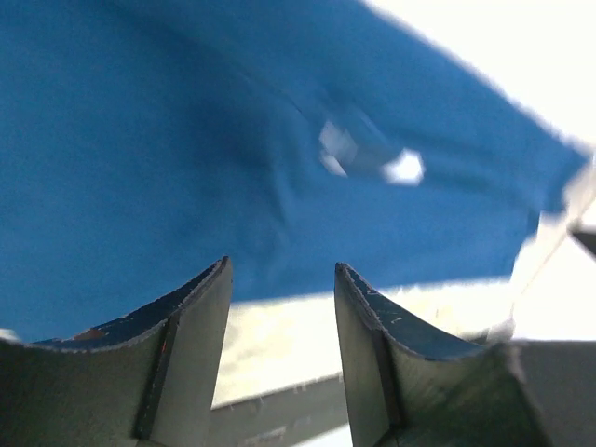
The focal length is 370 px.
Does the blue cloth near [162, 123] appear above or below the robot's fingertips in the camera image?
The blue cloth near [162, 123] appears above the robot's fingertips in the camera image.

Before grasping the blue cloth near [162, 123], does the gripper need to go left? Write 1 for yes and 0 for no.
1

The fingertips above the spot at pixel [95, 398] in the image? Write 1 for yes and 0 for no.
1.

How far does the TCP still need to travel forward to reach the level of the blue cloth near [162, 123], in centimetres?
7.3 centimetres in the pointing direction.

